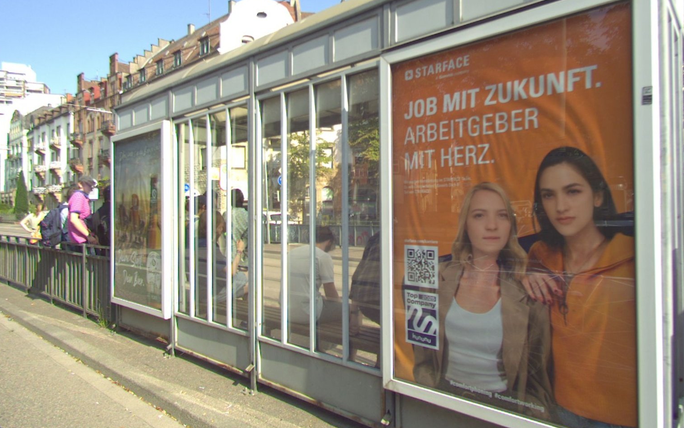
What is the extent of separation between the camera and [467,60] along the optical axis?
2219 mm

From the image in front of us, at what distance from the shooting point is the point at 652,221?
1.71 meters

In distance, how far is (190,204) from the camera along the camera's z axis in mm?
4042

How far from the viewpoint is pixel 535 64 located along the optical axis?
6.53ft

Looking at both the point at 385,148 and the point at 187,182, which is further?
the point at 187,182

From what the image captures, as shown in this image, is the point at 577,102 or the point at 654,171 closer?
the point at 654,171

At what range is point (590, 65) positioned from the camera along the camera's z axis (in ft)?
6.05

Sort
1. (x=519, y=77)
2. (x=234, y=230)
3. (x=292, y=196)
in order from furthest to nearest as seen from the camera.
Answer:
1. (x=234, y=230)
2. (x=292, y=196)
3. (x=519, y=77)

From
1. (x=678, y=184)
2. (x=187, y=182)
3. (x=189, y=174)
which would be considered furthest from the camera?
(x=189, y=174)

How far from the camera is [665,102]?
1664mm

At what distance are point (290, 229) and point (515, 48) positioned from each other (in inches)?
73.6

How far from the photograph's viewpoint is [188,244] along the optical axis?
13.9 ft

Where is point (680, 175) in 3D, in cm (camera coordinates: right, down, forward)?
(122, -13, 163)

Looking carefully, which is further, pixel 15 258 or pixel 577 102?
pixel 15 258

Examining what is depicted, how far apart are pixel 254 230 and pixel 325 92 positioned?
3.73ft

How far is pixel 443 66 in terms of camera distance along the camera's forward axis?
90.8 inches

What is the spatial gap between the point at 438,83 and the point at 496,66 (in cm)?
32

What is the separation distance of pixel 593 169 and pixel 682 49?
1.65ft

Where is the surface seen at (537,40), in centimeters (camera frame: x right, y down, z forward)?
(86, -75, 197)

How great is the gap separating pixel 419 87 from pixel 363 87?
50 centimetres

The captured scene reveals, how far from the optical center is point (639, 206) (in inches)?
68.1

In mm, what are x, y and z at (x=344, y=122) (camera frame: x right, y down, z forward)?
(11, -554, 2785)

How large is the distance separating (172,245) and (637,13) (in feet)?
12.7
